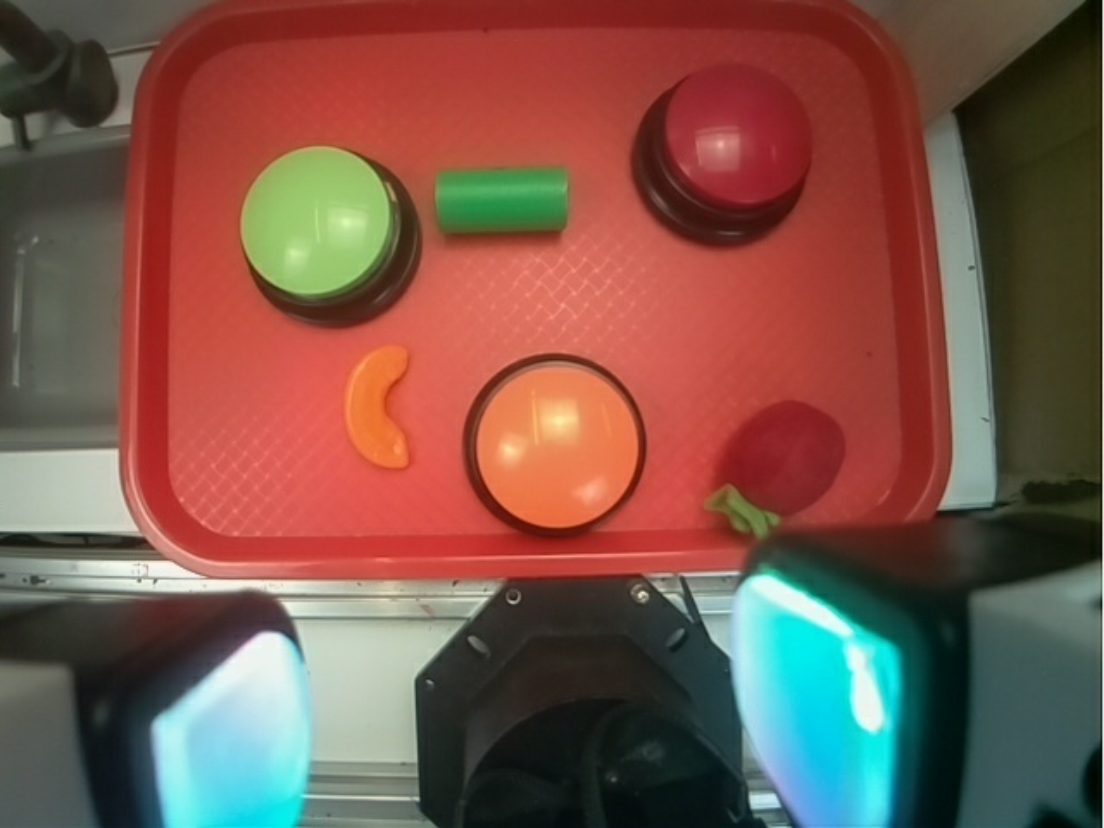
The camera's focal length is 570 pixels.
Scanning the image from left to right, is the green cylinder @ (511, 199) passed before the green button @ (319, 207)?
a. yes b. no
b.
Should I advise someone starting from the green cylinder @ (511, 199) to search to the left in the image for the green button @ (319, 207)?
a. no b. yes
b.
